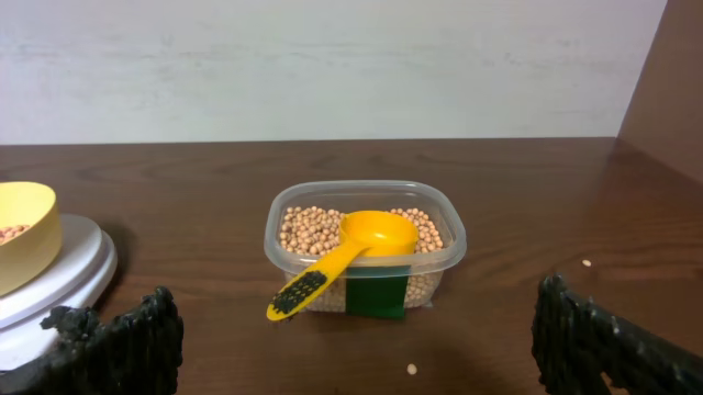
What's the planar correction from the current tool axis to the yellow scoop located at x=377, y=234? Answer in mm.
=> right: 23 millimetres / down: 83 millimetres
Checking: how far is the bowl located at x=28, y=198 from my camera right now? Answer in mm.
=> ~313 millimetres
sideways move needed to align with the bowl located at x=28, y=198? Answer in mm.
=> left: 285 millimetres
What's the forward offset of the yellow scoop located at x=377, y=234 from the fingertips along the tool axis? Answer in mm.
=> ~188 millimetres
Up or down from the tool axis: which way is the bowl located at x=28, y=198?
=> down
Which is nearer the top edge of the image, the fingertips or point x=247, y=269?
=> point x=247, y=269
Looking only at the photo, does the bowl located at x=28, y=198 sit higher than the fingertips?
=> yes
